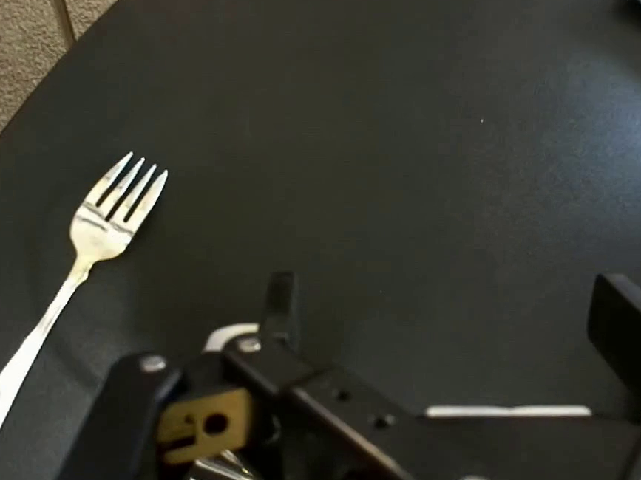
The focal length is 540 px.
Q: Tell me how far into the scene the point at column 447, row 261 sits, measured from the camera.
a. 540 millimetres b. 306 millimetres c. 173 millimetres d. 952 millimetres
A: b
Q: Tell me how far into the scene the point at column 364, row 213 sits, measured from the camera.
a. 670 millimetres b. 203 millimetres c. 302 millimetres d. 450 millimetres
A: c
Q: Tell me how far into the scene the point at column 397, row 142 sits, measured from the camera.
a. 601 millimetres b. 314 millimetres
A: b
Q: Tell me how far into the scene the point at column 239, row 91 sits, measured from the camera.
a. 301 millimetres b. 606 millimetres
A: a
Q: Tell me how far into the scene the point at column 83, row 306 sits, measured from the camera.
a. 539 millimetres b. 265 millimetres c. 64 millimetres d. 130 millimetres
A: b
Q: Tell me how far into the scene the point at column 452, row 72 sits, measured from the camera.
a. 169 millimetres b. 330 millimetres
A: b
